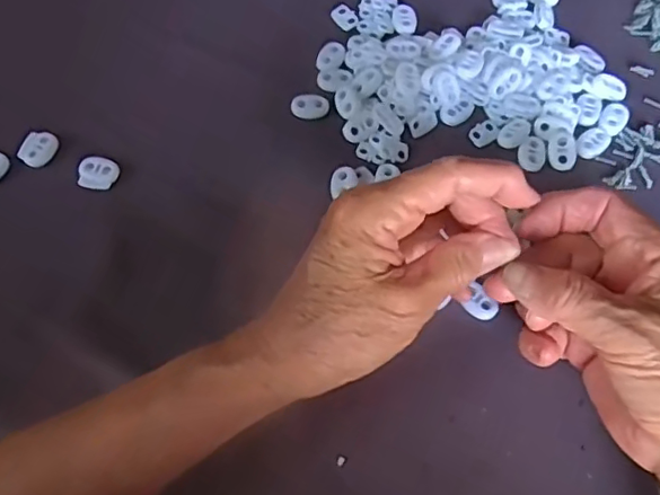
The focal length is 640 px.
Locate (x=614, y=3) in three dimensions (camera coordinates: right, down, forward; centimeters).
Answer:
(19.0, -16.3, 42.2)

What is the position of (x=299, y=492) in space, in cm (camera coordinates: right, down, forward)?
(-1.4, 11.4, 29.9)

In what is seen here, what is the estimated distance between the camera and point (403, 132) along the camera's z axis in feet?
1.23

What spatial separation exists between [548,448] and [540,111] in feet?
0.63

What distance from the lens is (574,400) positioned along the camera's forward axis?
1.043 feet

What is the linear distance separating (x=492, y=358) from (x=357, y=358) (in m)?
0.10

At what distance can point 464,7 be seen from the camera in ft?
1.38

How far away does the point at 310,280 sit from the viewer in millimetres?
259

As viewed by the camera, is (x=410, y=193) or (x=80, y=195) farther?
(x=80, y=195)

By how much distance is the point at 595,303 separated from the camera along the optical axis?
256 mm

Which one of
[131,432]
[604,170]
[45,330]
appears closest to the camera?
[131,432]

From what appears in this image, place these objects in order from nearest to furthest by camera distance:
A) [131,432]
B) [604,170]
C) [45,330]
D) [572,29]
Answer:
[131,432], [45,330], [604,170], [572,29]

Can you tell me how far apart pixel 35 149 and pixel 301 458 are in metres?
0.23

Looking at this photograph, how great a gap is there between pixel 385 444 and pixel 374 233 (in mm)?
112

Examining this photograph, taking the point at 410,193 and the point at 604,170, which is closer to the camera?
the point at 410,193

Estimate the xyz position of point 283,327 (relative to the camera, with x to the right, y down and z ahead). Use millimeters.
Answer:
(-19, 32, 259)

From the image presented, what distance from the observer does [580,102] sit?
0.39m

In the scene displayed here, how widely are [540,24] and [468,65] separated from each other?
2.73 inches

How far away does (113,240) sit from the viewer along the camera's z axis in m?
0.35

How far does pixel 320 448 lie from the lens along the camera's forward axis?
0.999ft

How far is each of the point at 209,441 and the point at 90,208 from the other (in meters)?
0.16

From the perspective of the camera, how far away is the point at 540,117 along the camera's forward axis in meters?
0.38

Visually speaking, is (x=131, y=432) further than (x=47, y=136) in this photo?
No
